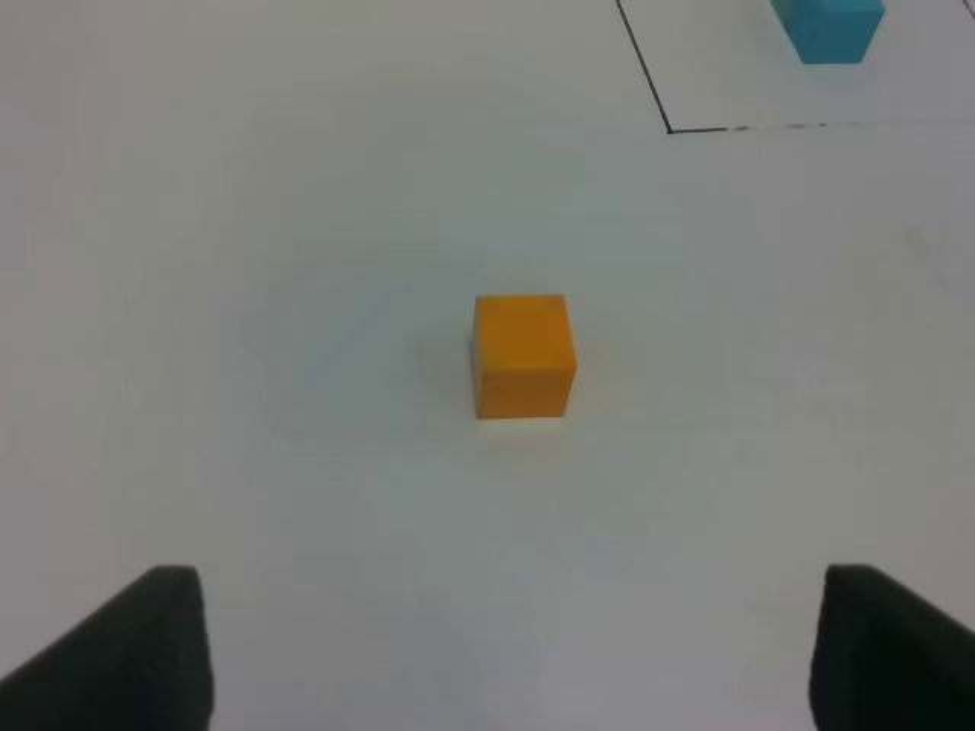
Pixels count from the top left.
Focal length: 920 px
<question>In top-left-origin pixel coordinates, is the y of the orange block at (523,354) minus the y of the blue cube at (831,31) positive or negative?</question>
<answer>positive</answer>
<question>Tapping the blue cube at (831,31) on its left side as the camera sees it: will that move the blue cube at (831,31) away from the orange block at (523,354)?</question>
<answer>yes</answer>
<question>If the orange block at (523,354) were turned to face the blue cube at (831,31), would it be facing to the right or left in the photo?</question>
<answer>right</answer>
